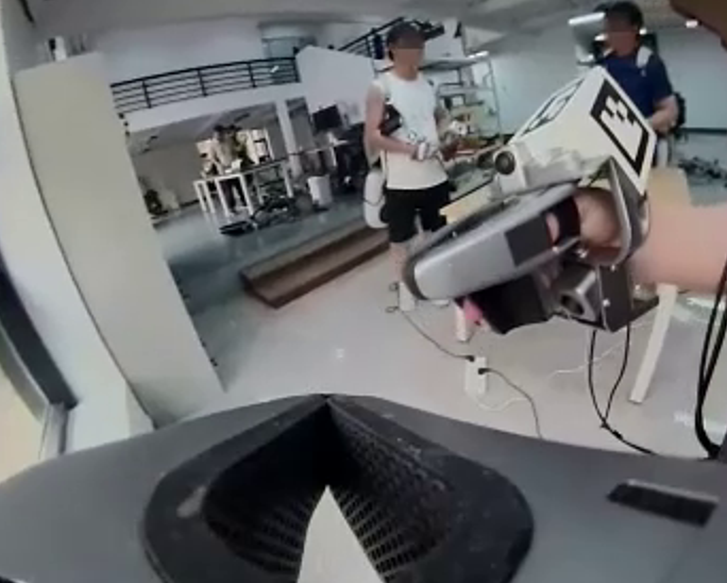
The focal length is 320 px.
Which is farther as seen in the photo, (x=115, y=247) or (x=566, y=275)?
(x=115, y=247)

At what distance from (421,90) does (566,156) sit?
156.8 cm

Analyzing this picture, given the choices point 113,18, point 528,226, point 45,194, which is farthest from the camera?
point 113,18

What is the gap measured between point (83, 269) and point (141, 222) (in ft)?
0.981

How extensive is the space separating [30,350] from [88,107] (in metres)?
0.955

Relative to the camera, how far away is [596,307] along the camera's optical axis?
0.203m

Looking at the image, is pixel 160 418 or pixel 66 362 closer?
pixel 66 362

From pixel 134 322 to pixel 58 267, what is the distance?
0.390 m

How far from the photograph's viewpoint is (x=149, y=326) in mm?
1215

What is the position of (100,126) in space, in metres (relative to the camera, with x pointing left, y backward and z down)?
(0.985, -0.870, -0.604)

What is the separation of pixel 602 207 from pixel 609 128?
49 millimetres

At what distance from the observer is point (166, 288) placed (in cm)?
122.6

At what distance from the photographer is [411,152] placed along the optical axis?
1.483 metres

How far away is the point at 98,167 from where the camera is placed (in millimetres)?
913

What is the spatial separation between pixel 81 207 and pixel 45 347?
1.937 ft

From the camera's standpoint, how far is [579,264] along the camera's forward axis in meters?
0.203

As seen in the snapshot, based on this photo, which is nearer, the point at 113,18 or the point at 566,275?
the point at 566,275

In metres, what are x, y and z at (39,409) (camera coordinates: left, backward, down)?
(1.090, -0.771, 0.458)

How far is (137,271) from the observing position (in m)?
1.122

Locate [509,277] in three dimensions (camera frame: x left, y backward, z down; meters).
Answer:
(-0.088, -0.189, -0.007)

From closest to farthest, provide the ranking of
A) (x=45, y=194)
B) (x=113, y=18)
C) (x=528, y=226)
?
(x=528, y=226) → (x=45, y=194) → (x=113, y=18)

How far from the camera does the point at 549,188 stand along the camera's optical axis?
0.631 ft

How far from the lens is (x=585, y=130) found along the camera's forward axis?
171 mm
